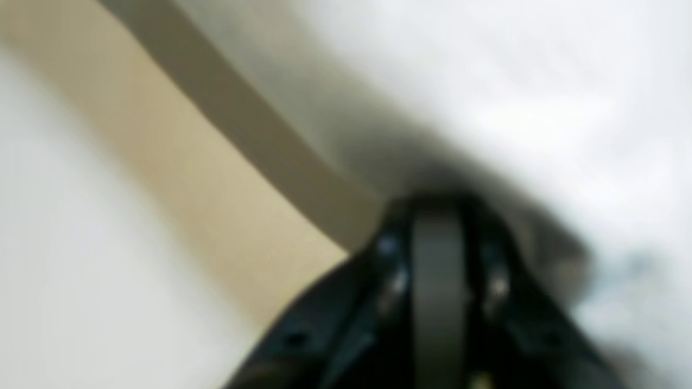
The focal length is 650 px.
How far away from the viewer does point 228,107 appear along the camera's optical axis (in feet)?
0.45

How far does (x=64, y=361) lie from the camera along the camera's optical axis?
0.421 feet

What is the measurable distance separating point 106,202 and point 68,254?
1.2cm

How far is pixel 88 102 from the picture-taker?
0.14 m

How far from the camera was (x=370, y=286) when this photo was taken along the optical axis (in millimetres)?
97

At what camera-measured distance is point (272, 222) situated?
0.436ft

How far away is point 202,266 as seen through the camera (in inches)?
5.18

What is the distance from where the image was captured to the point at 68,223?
0.439 ft

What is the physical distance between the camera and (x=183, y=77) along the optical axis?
0.14m

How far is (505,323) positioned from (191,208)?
0.236ft

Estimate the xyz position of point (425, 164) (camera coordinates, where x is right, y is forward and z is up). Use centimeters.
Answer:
(1.4, 11.2, 0.5)

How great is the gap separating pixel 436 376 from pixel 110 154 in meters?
0.08

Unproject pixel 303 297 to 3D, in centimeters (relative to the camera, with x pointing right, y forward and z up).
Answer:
(-0.6, 9.6, -1.5)

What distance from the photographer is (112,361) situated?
128 millimetres

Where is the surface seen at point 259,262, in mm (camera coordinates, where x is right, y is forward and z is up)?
(-17, 131, -14)

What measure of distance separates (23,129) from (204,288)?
47 millimetres
